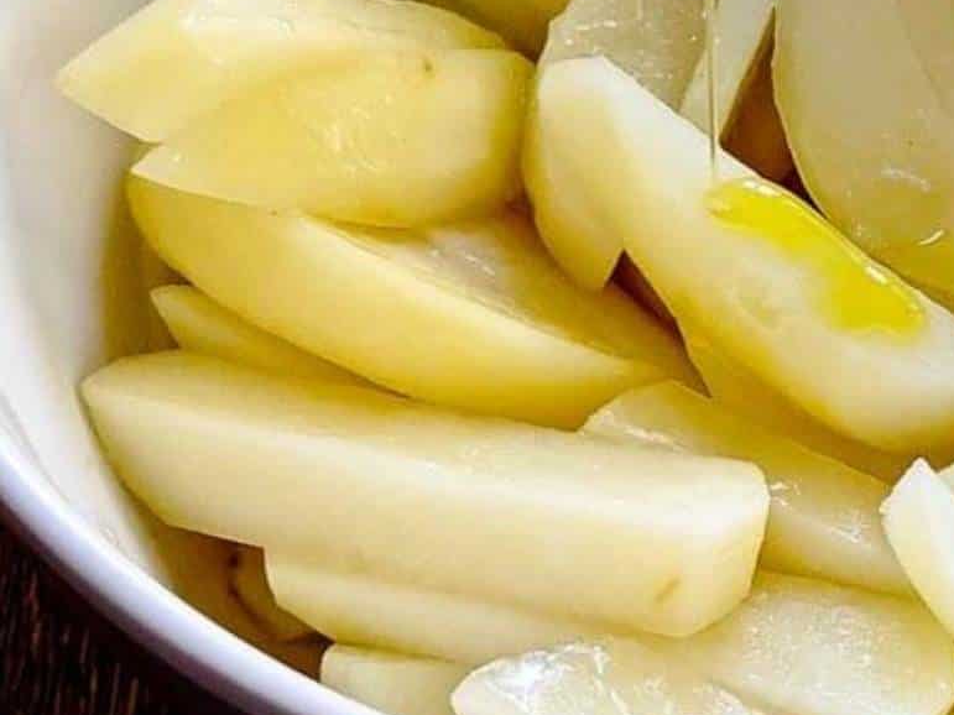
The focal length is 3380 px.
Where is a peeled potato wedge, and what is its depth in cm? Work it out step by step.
Pixel: (432, 491)
Edge pixels: (89, 413), (754, 564)
Size in pixels = √((754 - 89)² + (564 - 413)²) = 682 px
True size ≈ 9.1 cm
Distance from the camera = focal length × true size / size in pixels = 3380 × 9.1 / 682 = 45.1 cm
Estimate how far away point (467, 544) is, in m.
0.447
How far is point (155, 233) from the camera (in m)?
0.495
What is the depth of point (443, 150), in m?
0.511
